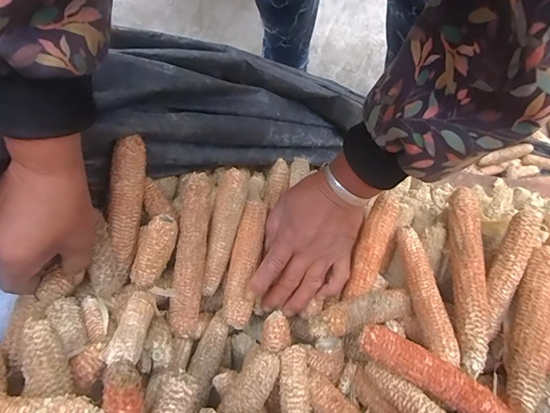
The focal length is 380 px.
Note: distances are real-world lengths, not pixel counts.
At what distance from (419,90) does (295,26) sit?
0.592m

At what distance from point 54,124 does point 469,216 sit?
1.294 feet

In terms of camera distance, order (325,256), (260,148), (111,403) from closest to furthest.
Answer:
(111,403)
(325,256)
(260,148)

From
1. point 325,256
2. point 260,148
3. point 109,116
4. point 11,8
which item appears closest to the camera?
point 11,8

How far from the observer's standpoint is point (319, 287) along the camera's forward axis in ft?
1.302

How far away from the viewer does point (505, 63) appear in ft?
0.783

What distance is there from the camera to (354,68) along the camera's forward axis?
42.96 inches

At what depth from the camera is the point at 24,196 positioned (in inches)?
11.35

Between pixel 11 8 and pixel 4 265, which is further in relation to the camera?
pixel 4 265

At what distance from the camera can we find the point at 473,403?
330 millimetres

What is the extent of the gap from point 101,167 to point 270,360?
0.249 meters

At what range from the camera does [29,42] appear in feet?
0.780

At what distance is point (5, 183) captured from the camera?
29.4cm

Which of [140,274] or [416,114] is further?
[140,274]

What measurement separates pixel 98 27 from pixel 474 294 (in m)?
0.395

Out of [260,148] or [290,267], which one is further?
[260,148]

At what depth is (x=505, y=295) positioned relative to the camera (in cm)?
37.1

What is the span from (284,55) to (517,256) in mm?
684

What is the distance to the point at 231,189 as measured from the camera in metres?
0.390

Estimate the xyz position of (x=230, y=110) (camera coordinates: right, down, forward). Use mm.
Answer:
(-53, -114, 450)

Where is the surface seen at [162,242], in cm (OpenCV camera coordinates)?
(-10.9, 3.4, 36.6)

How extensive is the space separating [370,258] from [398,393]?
131mm

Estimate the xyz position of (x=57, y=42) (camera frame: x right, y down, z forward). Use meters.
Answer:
(-0.142, -0.107, 0.248)
